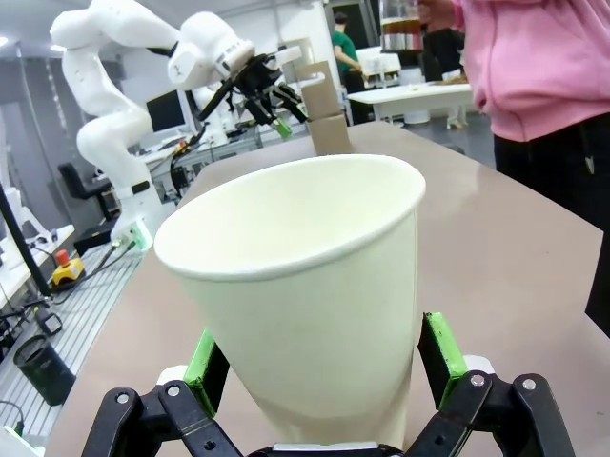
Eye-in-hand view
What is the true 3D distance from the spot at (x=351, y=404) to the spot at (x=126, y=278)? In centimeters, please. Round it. 86
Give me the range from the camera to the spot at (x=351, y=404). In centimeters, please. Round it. 10
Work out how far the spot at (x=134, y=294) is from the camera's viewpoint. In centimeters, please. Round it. 42
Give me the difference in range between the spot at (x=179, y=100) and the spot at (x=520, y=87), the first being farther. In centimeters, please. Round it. 253
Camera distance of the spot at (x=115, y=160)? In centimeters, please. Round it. 80
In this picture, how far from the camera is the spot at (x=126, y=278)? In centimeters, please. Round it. 82
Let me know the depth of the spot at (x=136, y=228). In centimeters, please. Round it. 89
